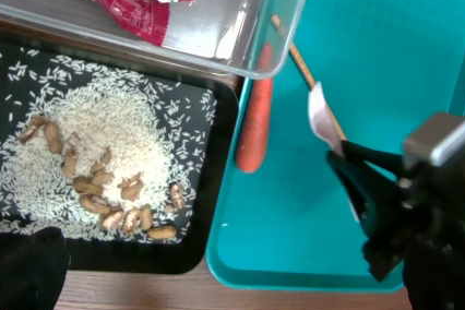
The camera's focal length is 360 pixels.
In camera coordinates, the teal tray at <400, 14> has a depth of forty-one centimetres.
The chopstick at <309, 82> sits thirty centimetres from the gripper's fingertips.
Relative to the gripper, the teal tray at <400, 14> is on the right.
